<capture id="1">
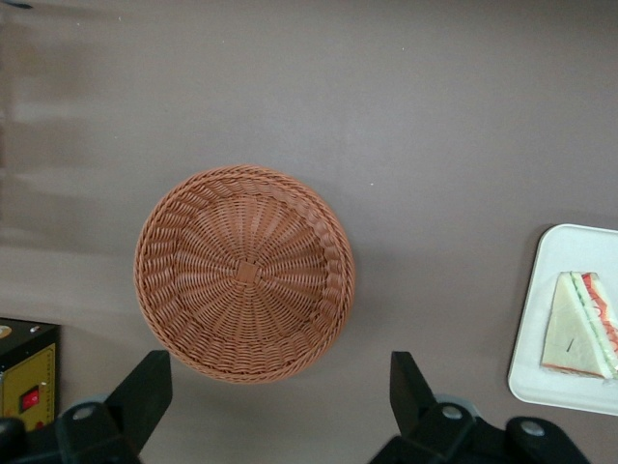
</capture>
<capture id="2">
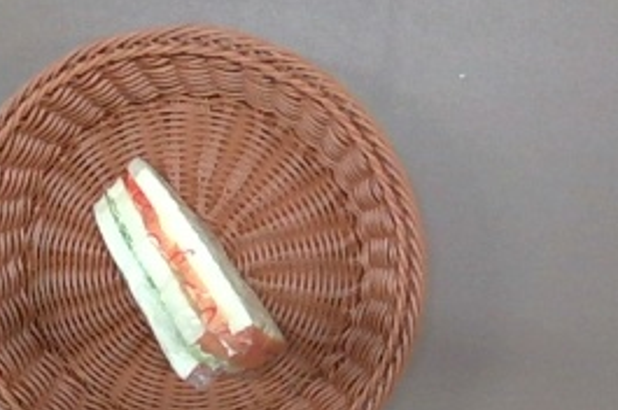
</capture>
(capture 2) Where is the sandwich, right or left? left
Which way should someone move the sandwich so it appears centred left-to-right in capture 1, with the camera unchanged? left
